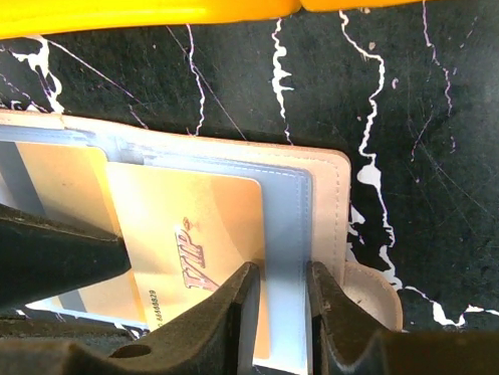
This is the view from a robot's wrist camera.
If you walked around to the far side and faced the camera, would the gold VIP card located at (x=187, y=245) be on your left or right relative to the magnetic-stripe card located at (x=61, y=181)?
=> left
In which direction, rightward or leftward from the camera, would a sideways sweep of the gold VIP card located at (x=187, y=245) bring it into contact with the magnetic-stripe card located at (x=61, y=181)?
=> leftward
Which half of the frame is the worse place to drop a tool that must not touch the part of the card holder located at (x=329, y=191), right or left?
=> right
